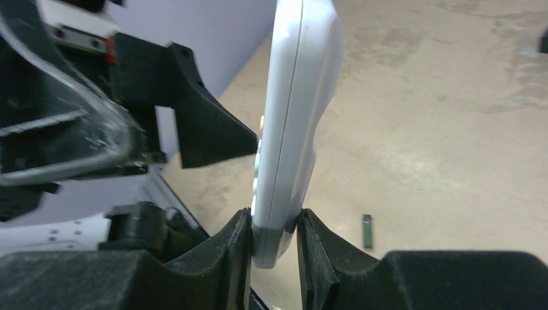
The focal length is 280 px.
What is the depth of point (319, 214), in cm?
39.8
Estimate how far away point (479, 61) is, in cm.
38.2
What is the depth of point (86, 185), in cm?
62.9
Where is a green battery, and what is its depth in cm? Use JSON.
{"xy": [366, 217], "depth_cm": 35.4}
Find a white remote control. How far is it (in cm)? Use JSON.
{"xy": [307, 54], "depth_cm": 6.9}
